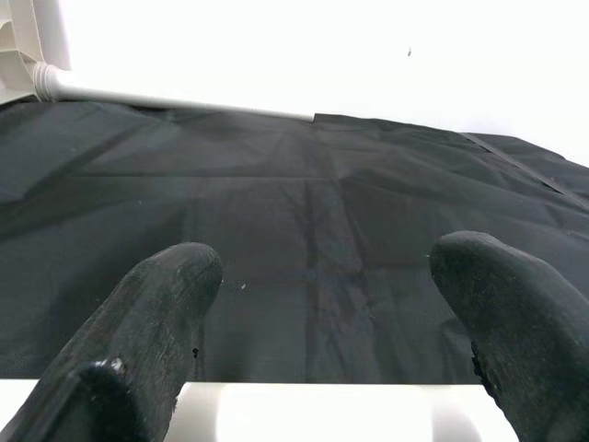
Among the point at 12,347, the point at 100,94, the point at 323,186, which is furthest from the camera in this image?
the point at 100,94

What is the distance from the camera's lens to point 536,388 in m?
0.066

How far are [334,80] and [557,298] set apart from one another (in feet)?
1.777

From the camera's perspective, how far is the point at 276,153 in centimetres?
45.8

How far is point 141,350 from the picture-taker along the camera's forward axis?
61 mm

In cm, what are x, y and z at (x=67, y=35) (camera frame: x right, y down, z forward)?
(-31.6, -25.1, 51.4)

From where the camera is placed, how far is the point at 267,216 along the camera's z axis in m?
0.326

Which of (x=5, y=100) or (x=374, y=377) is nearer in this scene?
(x=374, y=377)

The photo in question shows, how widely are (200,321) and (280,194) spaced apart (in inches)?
10.85

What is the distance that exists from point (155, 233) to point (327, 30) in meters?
0.403

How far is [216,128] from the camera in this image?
0.519 metres

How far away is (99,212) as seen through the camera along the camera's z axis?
0.986ft

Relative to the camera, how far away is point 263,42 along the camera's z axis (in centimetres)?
53.2

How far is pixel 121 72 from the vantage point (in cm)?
53.5

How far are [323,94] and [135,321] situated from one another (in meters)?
0.548

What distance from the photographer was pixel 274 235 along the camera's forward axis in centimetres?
30.2

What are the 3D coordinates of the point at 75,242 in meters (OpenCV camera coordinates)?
(-0.154, 0.018, 0.259)

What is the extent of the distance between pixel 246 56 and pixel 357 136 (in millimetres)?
200

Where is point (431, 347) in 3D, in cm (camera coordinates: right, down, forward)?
(7.9, 7.6, 21.5)

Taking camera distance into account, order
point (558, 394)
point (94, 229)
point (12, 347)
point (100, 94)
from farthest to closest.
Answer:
point (100, 94)
point (94, 229)
point (12, 347)
point (558, 394)

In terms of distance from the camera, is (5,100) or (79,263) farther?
(5,100)

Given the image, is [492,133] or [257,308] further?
[492,133]

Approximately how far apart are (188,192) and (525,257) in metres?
0.309
